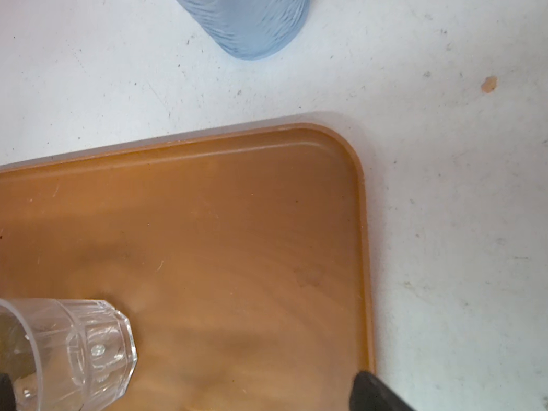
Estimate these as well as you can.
Depth-wise, the spot at (133, 232) exceeds the spot at (473, 245) by 1.9 in.
The distance from the camera to the tray at (237, 215) is 9.0 in.
The distance from the camera to the spot at (105, 31) is 11.2 in.
The spot at (473, 245) and the tray at (237, 215) are 4.7 in apart.
In the comparison between the spot at (535, 157) and the spot at (209, 227), the closer to the camera is the spot at (535, 157).
The distance between the lens and the spot at (313, 318) is 8.3 in.
Looking through the camera, the spot at (205, 245) is about 9.1 in away.
